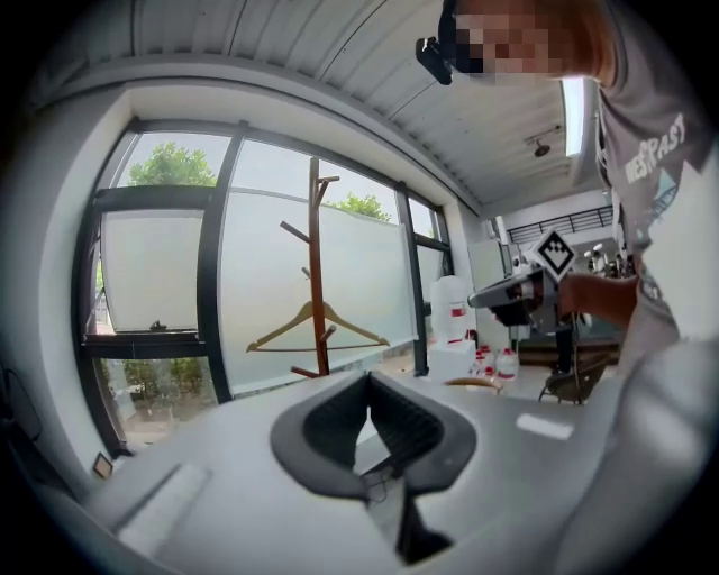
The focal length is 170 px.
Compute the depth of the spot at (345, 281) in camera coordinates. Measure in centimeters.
I'd estimate 130.1 cm.

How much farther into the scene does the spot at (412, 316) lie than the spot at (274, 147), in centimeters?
It's 65.0 cm deeper.

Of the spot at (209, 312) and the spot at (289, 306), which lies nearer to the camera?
The spot at (209, 312).

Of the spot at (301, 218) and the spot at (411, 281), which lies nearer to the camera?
That's the spot at (301, 218).

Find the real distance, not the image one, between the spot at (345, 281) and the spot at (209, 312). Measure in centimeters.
Close to 90.9 cm.

